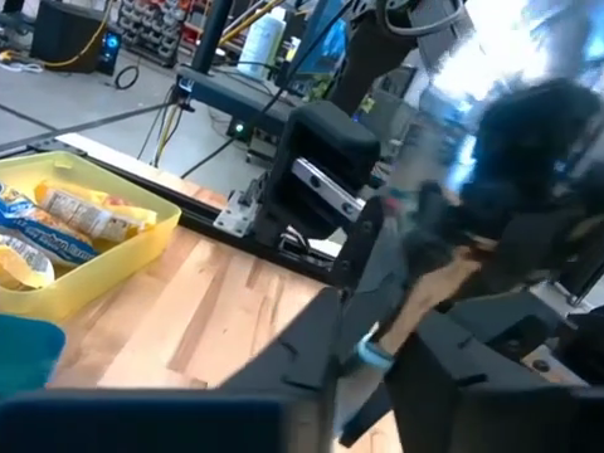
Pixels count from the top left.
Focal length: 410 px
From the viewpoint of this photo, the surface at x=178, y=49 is 570.8 cm away.
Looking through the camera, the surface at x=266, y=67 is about 135.5 cm away.
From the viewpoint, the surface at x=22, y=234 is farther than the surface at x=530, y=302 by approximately 23.9 cm.
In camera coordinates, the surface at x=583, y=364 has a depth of 15.5 cm.
